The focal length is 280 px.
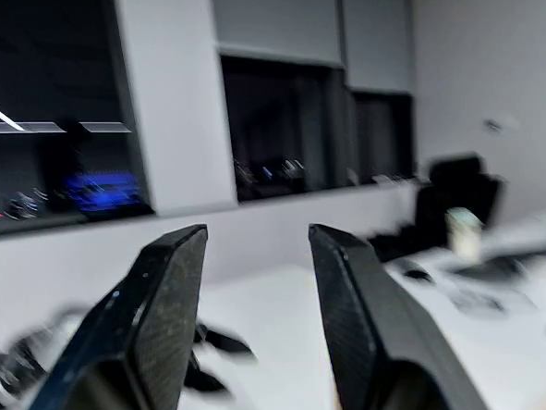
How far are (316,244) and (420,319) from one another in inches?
1.56

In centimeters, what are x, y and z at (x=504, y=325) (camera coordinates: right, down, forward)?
(47.4, 24.6, 56.7)

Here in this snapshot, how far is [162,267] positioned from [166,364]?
2.3 centimetres

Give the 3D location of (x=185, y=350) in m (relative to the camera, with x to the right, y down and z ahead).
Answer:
(-0.025, 0.041, 0.078)

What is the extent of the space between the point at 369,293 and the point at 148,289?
0.049 meters

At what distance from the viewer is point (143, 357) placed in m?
0.056

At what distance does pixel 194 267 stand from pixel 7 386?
35.6 cm

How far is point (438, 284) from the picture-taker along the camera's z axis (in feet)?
2.560

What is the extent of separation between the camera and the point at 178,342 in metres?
0.074

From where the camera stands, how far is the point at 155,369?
0.201 ft

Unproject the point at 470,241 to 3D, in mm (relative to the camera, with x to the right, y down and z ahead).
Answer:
(672, 123, 958)

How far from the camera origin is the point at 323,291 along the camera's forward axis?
83 mm

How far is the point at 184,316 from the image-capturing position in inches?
3.07

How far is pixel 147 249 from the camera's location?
0.073 m

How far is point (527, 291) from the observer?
690mm

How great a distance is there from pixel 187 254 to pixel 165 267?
1.3 centimetres

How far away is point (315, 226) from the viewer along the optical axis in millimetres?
95
